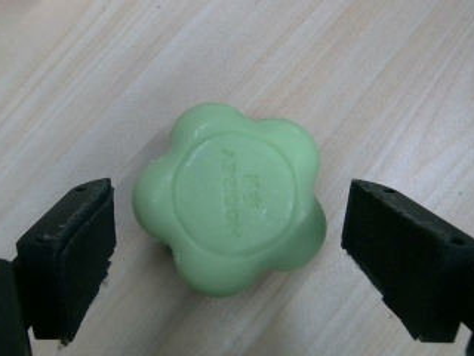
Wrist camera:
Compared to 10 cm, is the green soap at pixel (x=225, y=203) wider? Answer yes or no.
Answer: No
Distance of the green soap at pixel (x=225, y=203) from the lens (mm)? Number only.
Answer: 99
